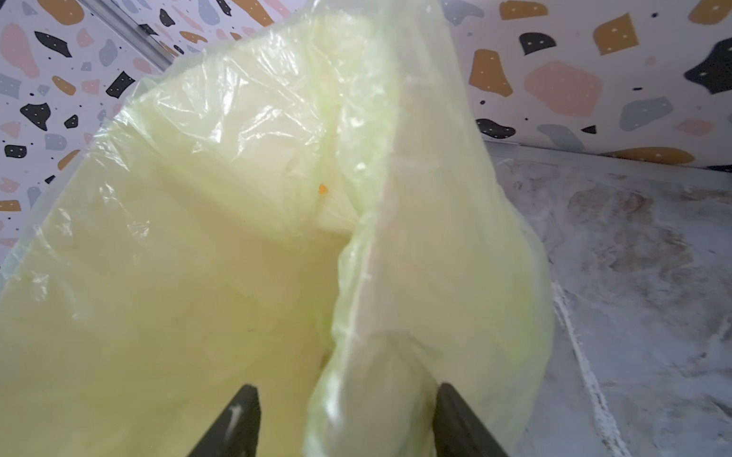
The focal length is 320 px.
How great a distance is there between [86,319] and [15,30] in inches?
24.14

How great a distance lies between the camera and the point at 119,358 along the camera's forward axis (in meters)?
0.19

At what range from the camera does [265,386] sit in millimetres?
261

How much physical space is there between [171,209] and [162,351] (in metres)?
0.09

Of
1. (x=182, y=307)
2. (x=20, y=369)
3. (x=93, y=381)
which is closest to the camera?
(x=20, y=369)

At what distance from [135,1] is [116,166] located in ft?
1.65

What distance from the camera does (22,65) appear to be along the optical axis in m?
0.49

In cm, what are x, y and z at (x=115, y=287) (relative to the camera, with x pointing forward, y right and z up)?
(18.8, -15.5, -3.4)

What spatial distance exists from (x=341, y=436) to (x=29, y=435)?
0.641ft

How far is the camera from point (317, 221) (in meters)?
0.23

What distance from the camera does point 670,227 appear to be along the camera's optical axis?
263 mm

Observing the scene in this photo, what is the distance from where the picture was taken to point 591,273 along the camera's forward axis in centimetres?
27.3

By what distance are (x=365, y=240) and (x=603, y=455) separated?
0.26 meters

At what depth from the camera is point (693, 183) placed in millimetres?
268

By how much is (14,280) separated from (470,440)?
0.22 meters

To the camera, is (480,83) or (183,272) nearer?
(183,272)

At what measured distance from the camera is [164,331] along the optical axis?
0.689 ft

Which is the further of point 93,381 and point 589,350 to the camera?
point 589,350

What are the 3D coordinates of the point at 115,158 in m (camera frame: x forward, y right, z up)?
(0.180, -0.150, 0.039)

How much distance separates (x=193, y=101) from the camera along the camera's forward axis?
0.16m

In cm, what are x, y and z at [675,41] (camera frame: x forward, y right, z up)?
(21.6, 19.8, 11.3)

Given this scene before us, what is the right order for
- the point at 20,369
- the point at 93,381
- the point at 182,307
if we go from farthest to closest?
the point at 182,307 > the point at 93,381 > the point at 20,369

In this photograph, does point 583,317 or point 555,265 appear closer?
point 583,317
